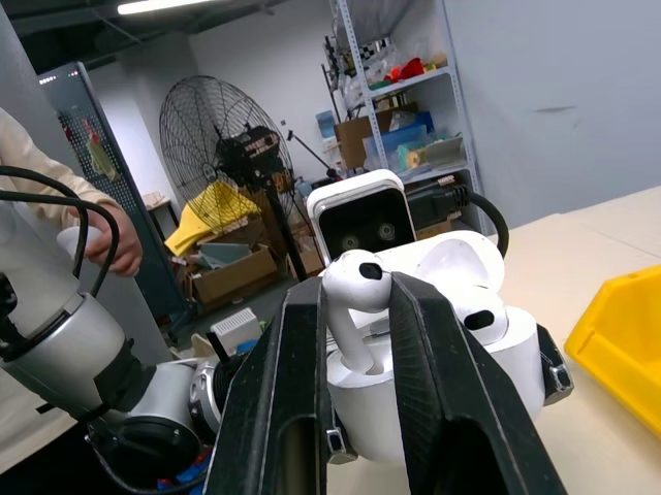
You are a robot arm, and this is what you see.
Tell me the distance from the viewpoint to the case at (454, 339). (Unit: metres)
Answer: 0.069 m
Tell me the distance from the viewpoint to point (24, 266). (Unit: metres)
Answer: 0.238 m
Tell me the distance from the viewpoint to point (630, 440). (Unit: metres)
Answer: 0.249 m
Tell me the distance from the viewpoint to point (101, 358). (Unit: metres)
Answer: 0.267 m
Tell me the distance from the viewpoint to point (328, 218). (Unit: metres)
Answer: 0.185 m
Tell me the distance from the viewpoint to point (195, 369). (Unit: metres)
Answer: 0.314 m
